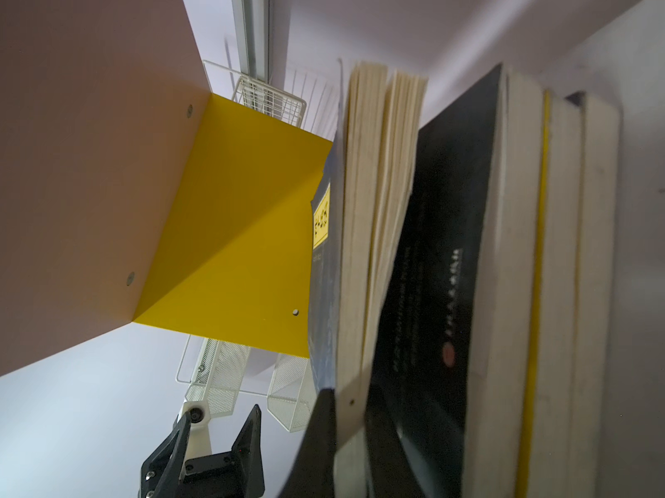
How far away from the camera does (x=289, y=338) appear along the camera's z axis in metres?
0.265

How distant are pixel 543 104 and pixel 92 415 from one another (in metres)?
0.865

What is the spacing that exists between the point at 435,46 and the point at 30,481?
38.83 inches

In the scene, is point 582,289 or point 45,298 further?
point 45,298

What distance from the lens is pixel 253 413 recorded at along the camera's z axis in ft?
1.096

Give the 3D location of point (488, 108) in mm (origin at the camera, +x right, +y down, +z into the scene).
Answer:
(47, -39, 80)

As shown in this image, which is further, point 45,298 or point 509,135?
point 45,298

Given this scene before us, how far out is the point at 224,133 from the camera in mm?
260

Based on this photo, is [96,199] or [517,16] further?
[517,16]

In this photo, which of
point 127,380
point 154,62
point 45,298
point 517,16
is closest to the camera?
point 45,298

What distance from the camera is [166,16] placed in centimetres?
15.9

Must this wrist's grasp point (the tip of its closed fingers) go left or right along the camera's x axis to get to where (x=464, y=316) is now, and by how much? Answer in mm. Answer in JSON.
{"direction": "right", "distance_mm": 31}

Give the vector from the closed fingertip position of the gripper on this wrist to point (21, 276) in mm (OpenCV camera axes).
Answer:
(-128, -39, 21)

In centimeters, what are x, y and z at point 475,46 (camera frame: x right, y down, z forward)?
(13.6, -18.0, 25.5)

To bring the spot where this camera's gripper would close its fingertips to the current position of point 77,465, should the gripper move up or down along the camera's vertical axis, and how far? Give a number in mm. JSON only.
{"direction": "down", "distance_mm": 366}

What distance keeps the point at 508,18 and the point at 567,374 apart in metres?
0.274

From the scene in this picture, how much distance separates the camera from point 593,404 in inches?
3.04

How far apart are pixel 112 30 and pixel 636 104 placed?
0.201 m

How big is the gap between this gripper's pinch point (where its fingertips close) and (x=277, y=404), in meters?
0.632

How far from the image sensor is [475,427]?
7.0cm

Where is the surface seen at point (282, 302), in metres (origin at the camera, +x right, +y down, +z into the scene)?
(-0.046, 0.046, 0.265)

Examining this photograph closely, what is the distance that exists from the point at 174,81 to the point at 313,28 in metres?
0.167

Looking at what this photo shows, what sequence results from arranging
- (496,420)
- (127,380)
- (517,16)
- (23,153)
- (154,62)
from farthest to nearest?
(127,380), (517,16), (154,62), (23,153), (496,420)

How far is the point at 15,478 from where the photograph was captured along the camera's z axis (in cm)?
59.2

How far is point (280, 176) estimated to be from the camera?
0.271 meters

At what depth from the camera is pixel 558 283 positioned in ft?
0.254

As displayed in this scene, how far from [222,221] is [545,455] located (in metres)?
0.251
